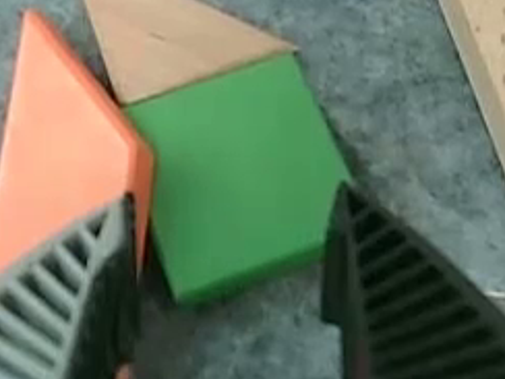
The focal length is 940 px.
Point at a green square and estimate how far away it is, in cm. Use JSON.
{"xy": [251, 172], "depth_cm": 15.5}
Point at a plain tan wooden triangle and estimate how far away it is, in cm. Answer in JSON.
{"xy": [164, 40], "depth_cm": 15.8}
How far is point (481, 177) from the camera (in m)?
0.172
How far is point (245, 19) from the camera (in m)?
0.177
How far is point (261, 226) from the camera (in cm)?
15.3
